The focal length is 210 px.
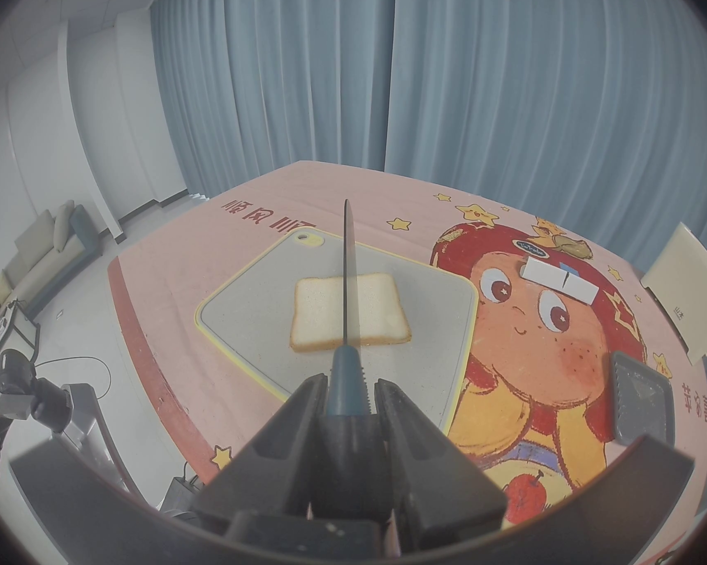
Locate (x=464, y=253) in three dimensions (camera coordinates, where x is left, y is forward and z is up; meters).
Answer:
(-0.153, 0.272, 0.038)

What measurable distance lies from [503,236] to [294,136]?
1289 millimetres

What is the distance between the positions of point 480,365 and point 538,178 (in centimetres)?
90.2

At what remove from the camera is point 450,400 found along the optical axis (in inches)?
5.65

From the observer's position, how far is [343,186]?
0.43 meters

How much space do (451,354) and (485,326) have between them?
0.05 meters

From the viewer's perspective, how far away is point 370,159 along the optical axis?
36.69 inches

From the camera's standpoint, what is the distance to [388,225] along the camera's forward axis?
1.047 feet

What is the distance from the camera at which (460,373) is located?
0.519ft

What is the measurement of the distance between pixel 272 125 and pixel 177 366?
1486 mm

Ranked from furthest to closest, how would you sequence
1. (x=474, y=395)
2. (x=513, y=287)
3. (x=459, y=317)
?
1. (x=513, y=287)
2. (x=459, y=317)
3. (x=474, y=395)

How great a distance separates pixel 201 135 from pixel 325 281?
237.8 centimetres

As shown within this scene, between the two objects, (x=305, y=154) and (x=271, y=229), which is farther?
(x=305, y=154)

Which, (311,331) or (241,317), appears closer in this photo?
(311,331)

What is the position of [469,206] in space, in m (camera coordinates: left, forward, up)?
(-0.232, 0.377, 0.148)

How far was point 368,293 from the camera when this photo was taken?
0.677ft

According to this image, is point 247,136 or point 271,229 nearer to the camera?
point 271,229

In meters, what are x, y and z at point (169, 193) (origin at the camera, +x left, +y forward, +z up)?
(2.549, 2.227, 1.203)

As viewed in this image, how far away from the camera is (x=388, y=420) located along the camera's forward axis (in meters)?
0.07

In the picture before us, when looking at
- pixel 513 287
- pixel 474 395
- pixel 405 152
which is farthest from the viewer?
pixel 405 152

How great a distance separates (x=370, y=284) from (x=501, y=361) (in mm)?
145

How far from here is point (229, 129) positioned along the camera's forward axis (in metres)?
1.29

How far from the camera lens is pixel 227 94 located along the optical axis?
1.07 m
